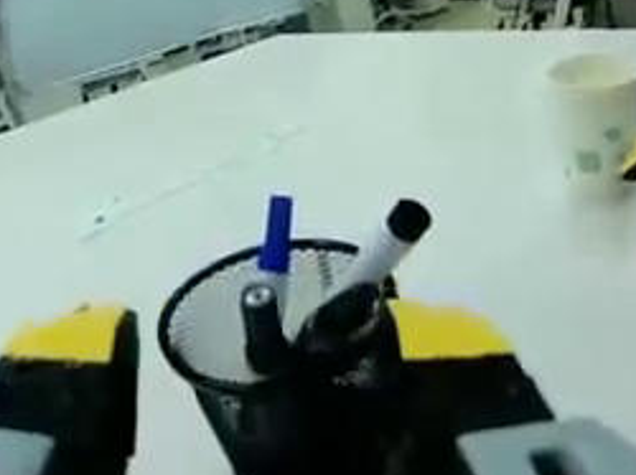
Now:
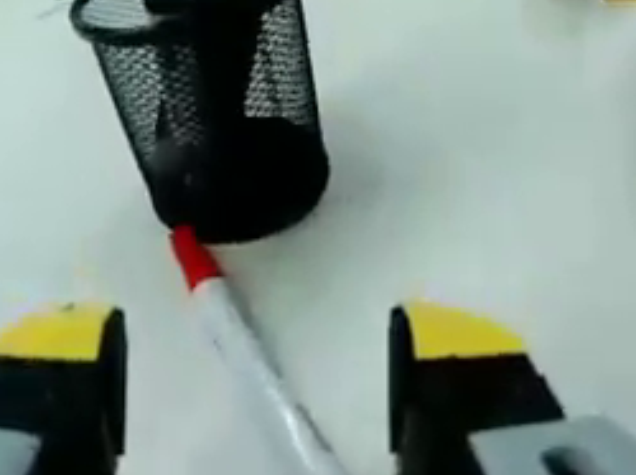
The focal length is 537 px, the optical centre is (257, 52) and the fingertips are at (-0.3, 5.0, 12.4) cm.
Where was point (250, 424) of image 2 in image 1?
out of view
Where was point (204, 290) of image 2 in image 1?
out of view
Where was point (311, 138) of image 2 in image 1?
[388, 398]
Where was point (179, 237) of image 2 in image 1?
out of view
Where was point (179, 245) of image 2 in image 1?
out of view
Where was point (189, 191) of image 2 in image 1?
[268, 452]
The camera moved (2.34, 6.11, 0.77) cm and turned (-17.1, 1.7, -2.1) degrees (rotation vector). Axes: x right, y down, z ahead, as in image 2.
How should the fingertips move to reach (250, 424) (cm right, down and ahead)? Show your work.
Same point in image 1: out of view, so can't triangulate
Depth ≈ 13.4 cm
Right of the camera ≈ -0.2 cm
Down from the camera ≈ 11.3 cm
Offset = (right, down, depth) − fingertips = (-0.2, 11.3, 13.4) − (-0.3, 5.0, 12.4) = (0.1, 6.3, 1.0) cm
Between the fingers? no
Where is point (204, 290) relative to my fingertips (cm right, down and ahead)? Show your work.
Same point in image 1: out of view, so can't triangulate
Depth ≈ 17.0 cm
Right of the camera ≈ -1.8 cm
Down from the camera ≈ 8.2 cm
Offset = (right, down, depth) − fingertips = (-1.8, 8.2, 17.0) − (-0.3, 5.0, 12.4) = (-1.5, 3.2, 4.6) cm
Between the fingers? no
